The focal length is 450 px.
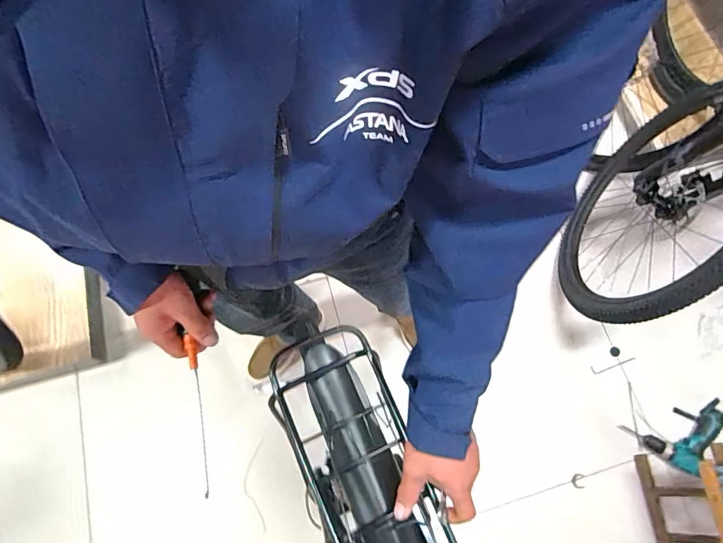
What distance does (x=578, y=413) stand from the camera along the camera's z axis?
1.199 meters

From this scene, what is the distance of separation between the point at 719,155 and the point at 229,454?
1.471 meters

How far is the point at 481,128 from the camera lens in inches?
9.88

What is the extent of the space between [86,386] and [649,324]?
5.383 feet

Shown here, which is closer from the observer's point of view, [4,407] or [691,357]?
[691,357]

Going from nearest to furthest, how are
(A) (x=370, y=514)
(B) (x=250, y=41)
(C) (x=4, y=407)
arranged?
(B) (x=250, y=41) → (A) (x=370, y=514) → (C) (x=4, y=407)

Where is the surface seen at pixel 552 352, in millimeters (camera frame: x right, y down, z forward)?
(570, 243, 1268)

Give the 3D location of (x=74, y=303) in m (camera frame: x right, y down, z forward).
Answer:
(-0.822, 0.098, 1.363)

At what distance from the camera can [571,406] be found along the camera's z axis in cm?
121.0

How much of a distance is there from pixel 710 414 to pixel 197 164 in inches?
56.24

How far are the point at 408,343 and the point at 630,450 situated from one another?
67.1 centimetres

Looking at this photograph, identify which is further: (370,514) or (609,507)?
(609,507)

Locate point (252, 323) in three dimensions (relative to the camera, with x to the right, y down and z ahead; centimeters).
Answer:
(-21.4, 10.6, 91.2)

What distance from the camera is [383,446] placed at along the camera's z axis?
0.593 m

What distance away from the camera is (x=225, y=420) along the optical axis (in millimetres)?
1299

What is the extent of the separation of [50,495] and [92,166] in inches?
54.37

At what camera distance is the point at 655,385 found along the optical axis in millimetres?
1181

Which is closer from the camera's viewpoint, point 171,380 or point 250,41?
point 250,41

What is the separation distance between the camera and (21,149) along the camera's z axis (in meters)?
0.232

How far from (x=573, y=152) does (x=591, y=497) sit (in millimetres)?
1170

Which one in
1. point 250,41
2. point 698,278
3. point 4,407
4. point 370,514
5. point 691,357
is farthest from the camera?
point 4,407

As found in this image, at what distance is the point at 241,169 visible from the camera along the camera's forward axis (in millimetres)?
242

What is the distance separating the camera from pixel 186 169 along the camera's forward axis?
0.241m
